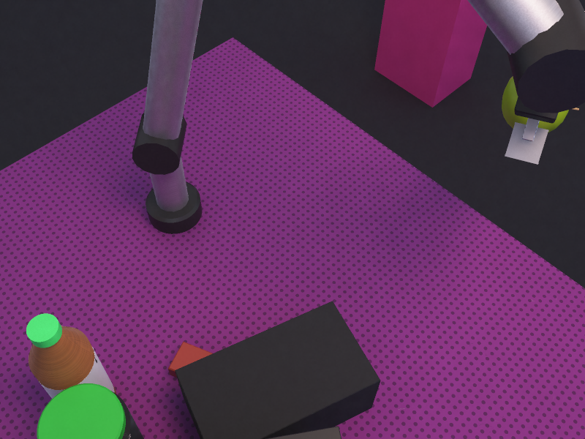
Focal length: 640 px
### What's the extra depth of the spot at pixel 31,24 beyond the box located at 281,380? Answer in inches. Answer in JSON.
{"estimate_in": 71.3}

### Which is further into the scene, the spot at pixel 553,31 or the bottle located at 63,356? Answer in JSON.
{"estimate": "bottle located at 63,356"}

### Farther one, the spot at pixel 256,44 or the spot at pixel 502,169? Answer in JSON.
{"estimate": "spot at pixel 256,44"}

